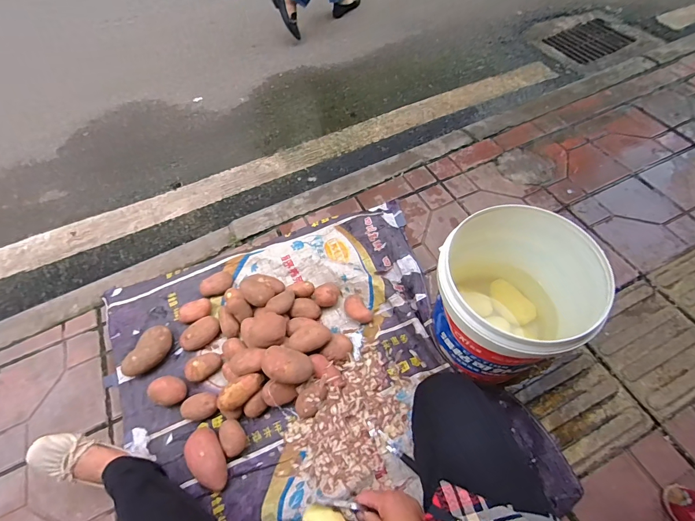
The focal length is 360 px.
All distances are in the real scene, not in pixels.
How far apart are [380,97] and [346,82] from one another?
0.19 metres

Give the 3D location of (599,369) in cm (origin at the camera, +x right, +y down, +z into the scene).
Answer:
(64.5, 27.9, 91.9)

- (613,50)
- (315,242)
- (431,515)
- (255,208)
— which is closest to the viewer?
(431,515)

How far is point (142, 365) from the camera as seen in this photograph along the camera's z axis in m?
0.96

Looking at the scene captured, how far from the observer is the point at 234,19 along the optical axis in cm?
203.0

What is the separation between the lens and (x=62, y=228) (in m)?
1.35

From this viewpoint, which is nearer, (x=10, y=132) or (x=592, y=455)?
(x=592, y=455)

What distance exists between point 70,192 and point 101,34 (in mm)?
1265

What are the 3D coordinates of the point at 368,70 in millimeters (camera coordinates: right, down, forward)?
(102, -951, 1792)

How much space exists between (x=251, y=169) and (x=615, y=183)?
4.428 feet

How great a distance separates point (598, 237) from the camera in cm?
116.3

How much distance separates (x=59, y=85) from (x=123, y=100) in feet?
1.22

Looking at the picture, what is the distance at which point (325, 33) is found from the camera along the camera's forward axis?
6.269 feet

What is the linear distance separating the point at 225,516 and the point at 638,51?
2.56m

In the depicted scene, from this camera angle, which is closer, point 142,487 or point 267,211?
point 142,487

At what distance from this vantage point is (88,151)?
1.56 meters

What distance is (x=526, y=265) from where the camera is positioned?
2.916ft

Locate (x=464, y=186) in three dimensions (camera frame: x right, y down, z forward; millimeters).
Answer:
(417, -266, 1284)

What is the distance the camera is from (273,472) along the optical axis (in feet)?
2.79

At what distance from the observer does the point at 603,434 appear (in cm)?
84.8

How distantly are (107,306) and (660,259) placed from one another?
167.7 centimetres

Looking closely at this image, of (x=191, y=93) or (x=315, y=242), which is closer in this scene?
(x=315, y=242)

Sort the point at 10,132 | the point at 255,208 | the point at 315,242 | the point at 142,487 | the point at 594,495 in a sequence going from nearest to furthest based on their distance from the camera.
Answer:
the point at 142,487
the point at 594,495
the point at 315,242
the point at 255,208
the point at 10,132
